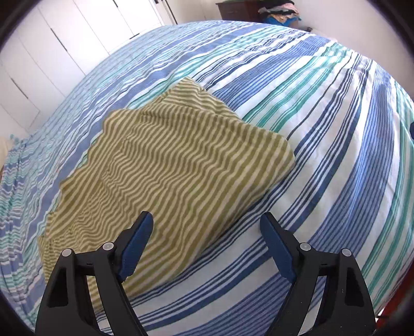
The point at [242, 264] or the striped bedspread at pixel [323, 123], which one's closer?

point at [242, 264]

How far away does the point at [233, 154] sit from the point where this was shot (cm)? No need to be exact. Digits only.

15

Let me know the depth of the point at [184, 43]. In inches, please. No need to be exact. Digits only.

16

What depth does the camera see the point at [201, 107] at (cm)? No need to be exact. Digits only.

20

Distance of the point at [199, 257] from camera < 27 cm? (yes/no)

Yes

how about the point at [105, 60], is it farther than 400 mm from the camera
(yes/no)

Yes

